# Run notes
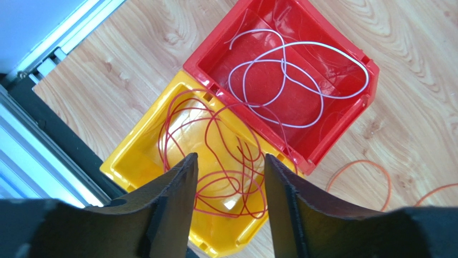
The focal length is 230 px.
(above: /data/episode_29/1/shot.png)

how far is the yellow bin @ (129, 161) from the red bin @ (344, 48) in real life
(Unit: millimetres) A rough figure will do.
233 mm

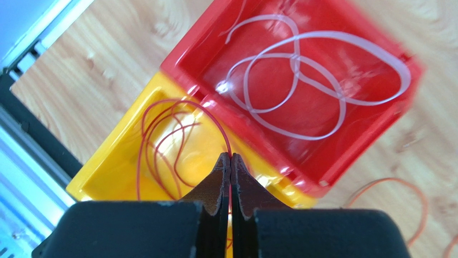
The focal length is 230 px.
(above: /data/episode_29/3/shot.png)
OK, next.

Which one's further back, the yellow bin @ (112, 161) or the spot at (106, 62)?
the spot at (106, 62)

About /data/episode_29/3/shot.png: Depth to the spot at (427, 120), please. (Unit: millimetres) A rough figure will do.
240 mm

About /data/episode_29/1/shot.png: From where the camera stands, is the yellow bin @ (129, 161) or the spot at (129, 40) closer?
the yellow bin @ (129, 161)

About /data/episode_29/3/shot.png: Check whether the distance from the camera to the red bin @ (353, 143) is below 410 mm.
yes

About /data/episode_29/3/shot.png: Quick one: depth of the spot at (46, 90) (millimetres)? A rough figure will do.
248 mm

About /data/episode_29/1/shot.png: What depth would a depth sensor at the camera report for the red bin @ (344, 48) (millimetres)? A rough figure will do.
214 mm

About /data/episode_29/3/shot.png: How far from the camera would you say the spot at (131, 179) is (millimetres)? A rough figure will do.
234 mm

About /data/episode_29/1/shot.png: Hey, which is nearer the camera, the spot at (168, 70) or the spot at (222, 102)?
the spot at (222, 102)

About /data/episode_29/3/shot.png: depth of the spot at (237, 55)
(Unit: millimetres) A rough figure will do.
235 mm

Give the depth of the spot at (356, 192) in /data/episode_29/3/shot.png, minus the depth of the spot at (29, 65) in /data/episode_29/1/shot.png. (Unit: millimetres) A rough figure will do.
-43 mm

